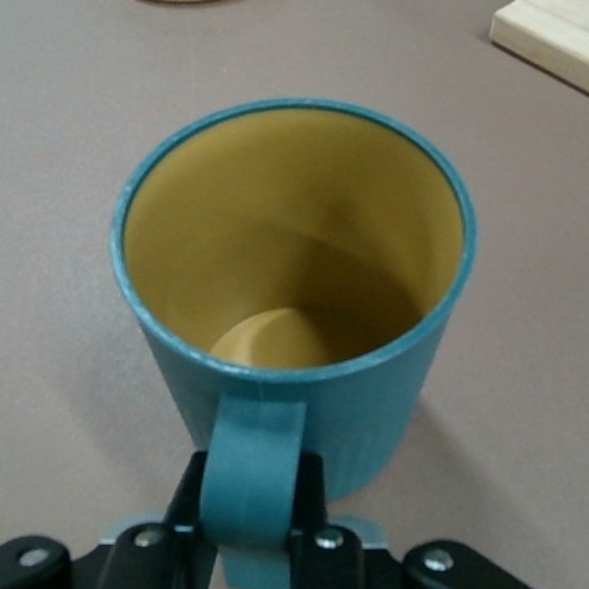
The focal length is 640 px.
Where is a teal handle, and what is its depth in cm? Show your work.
Pixel: (259, 436)
Edge pixels: (203, 489), (293, 498)
Apparent size = √((293 - 203)² + (498 - 489)²) = 90 px
Real size ≈ 1.8 cm
Distance = focal length × real size / apparent size = 640 × 1.8 / 90 = 12.8 cm
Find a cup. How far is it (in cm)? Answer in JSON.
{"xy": [295, 234], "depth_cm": 20.0}
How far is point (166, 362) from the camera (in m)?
0.141
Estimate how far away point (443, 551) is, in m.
0.111
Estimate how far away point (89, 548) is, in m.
0.197
